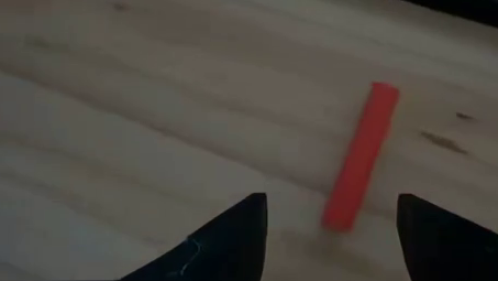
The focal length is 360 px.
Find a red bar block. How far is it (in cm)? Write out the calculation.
Location: (361, 170)
Opposite edges: (333, 231), (389, 84)
Apparent span = sqrt((389 - 333)^2 + (231 - 84)^2) = 157 px
Actual span ≈ 7.9 cm
Distance = focal length * actual span / apparent span = 360 * 7.9 / 157 = 18.1 cm
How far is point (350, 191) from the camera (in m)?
0.168
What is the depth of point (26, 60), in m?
0.219
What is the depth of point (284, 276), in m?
0.179
